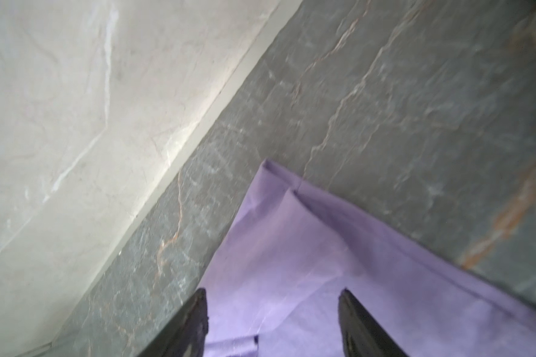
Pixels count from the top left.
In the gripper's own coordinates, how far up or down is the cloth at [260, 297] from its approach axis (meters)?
down: 0.039 m
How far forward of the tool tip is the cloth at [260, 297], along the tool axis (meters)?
0.029 m
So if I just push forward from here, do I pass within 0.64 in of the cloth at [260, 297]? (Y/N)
N
